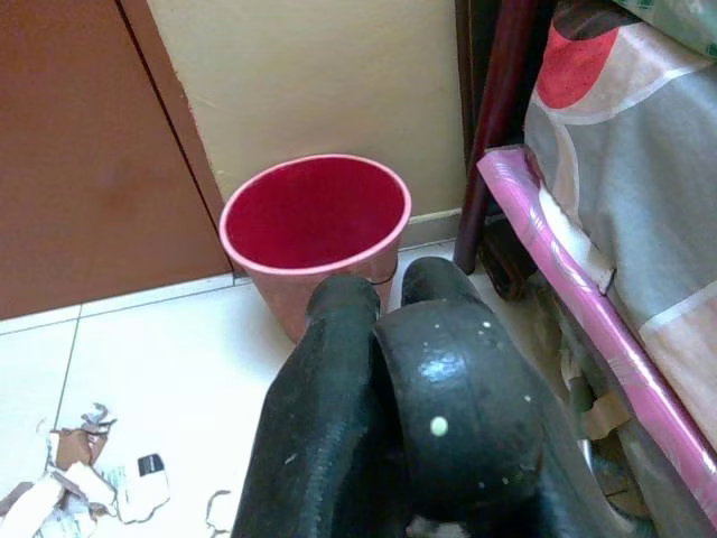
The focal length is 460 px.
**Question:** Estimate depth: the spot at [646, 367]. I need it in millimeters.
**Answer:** about 459 millimeters

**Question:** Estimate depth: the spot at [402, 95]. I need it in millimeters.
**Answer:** about 763 millimeters

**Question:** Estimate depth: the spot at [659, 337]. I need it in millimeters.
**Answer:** about 444 millimeters

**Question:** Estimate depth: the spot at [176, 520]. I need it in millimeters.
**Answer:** about 701 millimeters

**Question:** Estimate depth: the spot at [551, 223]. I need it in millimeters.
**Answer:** about 592 millimeters

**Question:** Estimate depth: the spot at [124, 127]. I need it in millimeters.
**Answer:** about 712 millimeters

